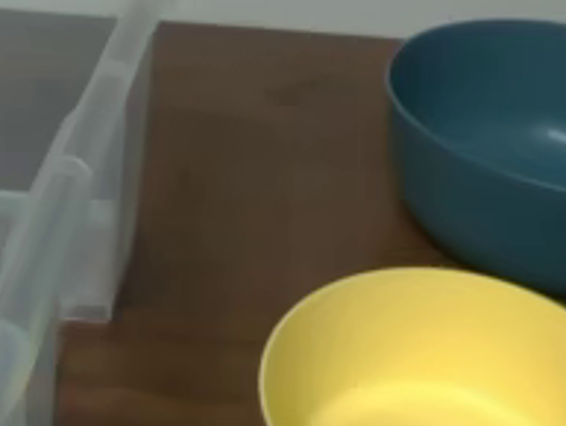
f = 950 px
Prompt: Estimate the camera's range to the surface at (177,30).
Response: roughly 0.588 m

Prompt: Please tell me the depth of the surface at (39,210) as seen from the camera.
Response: roughly 0.194 m

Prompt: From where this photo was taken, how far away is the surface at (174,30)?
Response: roughly 0.588 m

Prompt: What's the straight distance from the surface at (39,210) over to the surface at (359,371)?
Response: roughly 0.170 m

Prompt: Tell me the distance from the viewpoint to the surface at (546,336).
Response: roughly 0.324 m

